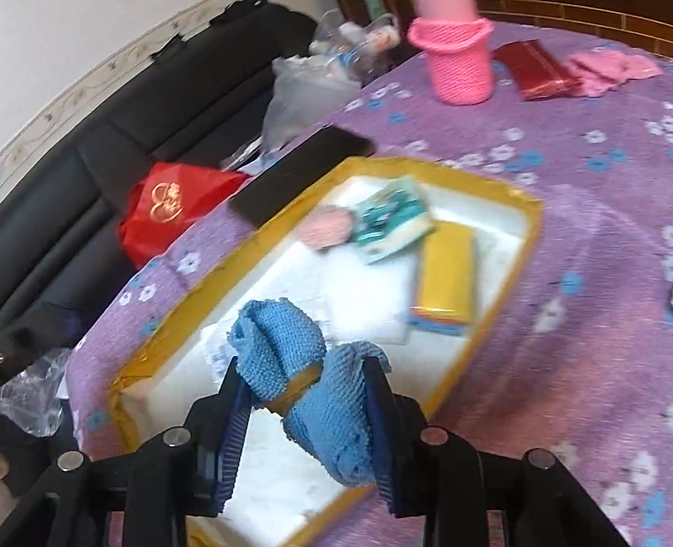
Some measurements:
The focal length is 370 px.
Input: What is the direct line distance between the shallow white tray near 530,228 and the purple flowered tablecloth near 603,376? (in centimetres)
Output: Approx. 10.2 centimetres.
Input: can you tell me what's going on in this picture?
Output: a black two-fingered gripper is holding a bundled blue cloth over a shallow white box with yellow edges, on a table with a purple flowery cloth next to a black sofa.
Input: How far is the surface at 574,212 from me, looking through this camera? (in centimetres)
Output: Approx. 23.6 centimetres.
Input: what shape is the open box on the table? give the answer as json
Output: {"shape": "rectangular"}
Input: From the camera, how far is the shallow white tray near 530,228? (in centimetres)
Output: Approx. 20.3 centimetres.
Input: How far is the surface at 68,474 from where the picture was taken? (in centimetres)
Output: Approx. 5.3 centimetres.
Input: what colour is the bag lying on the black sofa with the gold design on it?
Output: bright red
